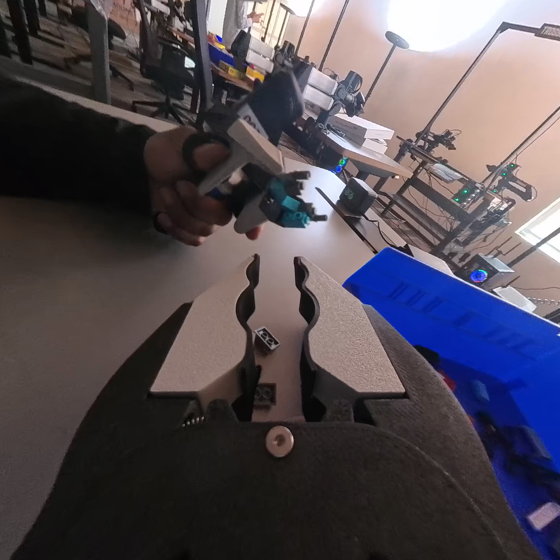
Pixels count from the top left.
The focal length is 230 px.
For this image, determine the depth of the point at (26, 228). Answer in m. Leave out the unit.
0.208
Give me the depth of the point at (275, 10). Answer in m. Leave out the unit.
4.416
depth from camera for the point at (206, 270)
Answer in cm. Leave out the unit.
25.9
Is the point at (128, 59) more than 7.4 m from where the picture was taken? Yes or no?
No.
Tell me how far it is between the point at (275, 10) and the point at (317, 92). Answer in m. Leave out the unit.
5.333
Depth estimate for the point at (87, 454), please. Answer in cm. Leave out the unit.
5.1
